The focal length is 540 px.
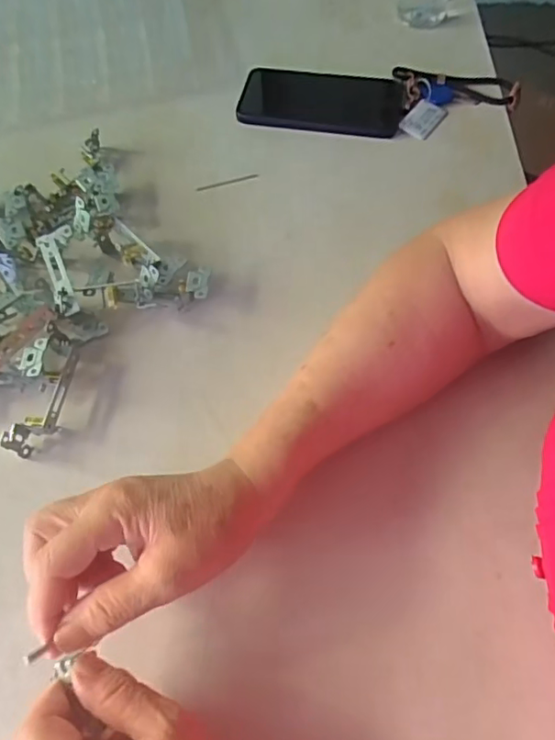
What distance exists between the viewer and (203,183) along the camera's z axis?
531 mm

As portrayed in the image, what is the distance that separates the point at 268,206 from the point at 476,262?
22.8 cm

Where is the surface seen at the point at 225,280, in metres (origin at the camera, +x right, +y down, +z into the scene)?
(-0.046, -0.079, 0.476)

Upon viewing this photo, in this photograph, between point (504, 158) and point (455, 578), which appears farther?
point (504, 158)

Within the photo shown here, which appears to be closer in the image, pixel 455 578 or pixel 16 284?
pixel 455 578

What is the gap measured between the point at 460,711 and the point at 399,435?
172 mm

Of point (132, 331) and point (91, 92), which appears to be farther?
point (91, 92)

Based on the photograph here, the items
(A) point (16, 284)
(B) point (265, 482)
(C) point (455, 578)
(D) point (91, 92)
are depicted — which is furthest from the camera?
(D) point (91, 92)

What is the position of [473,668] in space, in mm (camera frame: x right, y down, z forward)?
(120, 183, 331)

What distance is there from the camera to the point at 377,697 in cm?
32.6

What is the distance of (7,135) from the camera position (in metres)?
0.568

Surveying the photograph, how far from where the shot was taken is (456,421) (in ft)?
1.306

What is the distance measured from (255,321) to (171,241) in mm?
119

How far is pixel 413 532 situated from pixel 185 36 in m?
0.609

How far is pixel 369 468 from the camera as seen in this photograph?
0.381 meters

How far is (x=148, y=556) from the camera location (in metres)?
0.283

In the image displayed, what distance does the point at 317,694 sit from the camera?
32.8 centimetres

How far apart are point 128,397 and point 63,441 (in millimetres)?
59

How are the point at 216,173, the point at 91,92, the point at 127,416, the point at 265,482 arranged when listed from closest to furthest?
1. the point at 265,482
2. the point at 127,416
3. the point at 216,173
4. the point at 91,92

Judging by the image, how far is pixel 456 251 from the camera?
36.5 centimetres

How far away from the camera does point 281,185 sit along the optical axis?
0.523 m

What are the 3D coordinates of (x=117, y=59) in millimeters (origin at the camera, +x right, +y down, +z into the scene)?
(-185, -360, 628)

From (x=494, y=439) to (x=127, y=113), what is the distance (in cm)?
51.0
